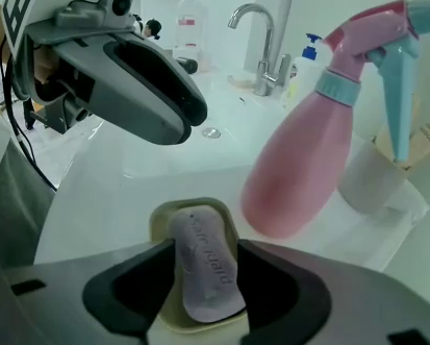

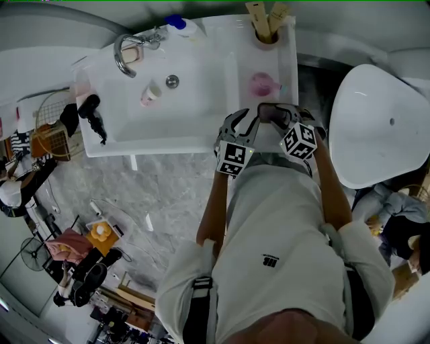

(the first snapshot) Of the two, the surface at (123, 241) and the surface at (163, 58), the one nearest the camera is the surface at (163, 58).
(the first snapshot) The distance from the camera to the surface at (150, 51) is 106 mm.
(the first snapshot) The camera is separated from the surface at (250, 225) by 171 mm.
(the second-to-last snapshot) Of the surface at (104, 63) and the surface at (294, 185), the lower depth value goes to the surface at (104, 63).
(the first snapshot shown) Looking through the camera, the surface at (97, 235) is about 133 mm away.
